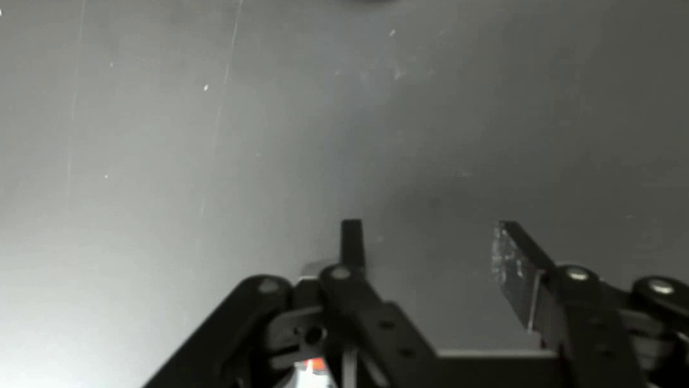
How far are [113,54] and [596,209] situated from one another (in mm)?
244

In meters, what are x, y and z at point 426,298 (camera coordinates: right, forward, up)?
(0.042, 0.241, -0.054)

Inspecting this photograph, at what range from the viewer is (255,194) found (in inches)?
9.06

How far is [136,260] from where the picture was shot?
0.772ft

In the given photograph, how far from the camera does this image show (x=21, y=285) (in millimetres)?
237

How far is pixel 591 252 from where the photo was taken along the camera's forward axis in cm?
23.9

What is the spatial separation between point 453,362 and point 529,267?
61 mm

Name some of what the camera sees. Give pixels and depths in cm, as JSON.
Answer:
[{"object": "table", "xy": [31, 333], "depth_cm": 24.2}]

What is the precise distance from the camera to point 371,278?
0.24 metres

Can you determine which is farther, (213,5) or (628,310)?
(213,5)

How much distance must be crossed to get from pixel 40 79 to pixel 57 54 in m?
0.01

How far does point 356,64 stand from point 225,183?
0.09 m

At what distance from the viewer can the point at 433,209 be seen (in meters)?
0.23

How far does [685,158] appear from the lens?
232mm

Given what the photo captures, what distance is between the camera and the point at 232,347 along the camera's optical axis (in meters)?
0.10

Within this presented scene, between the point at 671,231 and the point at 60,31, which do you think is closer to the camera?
the point at 60,31

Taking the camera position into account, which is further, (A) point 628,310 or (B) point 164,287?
(B) point 164,287

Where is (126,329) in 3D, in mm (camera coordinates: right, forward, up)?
(-112, 242, -70)
